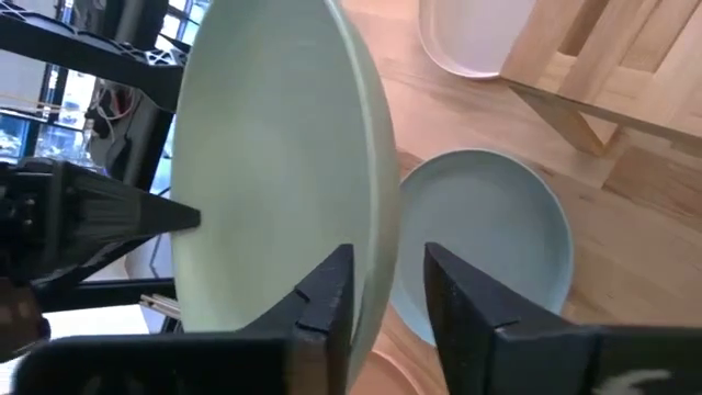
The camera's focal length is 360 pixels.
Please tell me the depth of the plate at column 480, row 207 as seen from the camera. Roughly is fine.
Somewhere near 332 mm.
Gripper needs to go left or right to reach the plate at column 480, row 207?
It's right for the plate at column 480, row 207.
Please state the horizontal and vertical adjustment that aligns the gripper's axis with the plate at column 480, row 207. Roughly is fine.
Move 104 mm to the right and 69 mm down.
